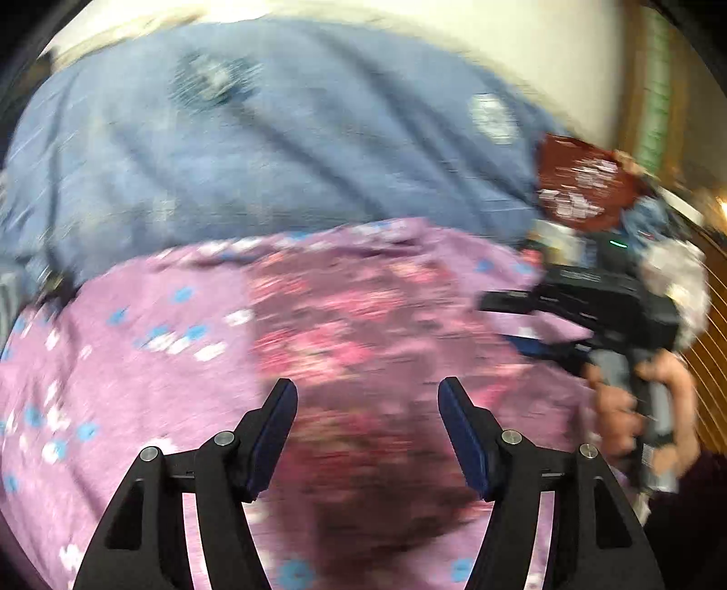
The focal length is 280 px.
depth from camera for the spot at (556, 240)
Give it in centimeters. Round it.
55 centimeters
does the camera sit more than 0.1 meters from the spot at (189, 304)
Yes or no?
yes
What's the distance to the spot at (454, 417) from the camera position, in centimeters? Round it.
9 centimeters
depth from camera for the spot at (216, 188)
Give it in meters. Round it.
0.30 meters
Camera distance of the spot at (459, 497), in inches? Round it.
6 inches
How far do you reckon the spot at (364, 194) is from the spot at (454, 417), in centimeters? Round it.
37 centimeters
